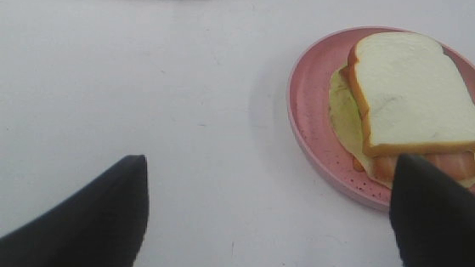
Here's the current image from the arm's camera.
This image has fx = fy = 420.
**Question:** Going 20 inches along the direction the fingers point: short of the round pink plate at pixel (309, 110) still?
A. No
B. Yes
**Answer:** A.

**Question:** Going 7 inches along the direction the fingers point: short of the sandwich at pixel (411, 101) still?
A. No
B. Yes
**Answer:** B.

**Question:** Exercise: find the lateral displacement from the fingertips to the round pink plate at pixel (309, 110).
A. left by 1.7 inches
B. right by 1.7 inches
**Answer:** B.

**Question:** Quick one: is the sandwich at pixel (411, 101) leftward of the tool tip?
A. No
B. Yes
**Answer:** A.

